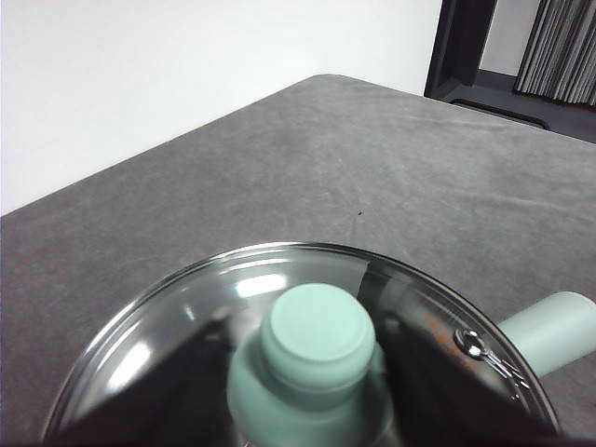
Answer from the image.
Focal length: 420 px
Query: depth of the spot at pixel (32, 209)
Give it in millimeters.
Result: In camera coordinates, the spot at pixel (32, 209) has a depth of 445 mm.
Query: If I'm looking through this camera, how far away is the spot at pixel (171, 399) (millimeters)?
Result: In this image, the depth of the spot at pixel (171, 399) is roughly 81 mm.
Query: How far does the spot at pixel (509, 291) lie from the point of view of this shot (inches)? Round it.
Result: The camera is separated from the spot at pixel (509, 291) by 15 in.
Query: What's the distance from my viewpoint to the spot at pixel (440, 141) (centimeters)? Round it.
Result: The range from the camera to the spot at pixel (440, 141) is 61 cm.
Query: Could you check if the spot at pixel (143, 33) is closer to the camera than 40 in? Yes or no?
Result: Yes.
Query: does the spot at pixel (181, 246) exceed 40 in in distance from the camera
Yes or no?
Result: No.
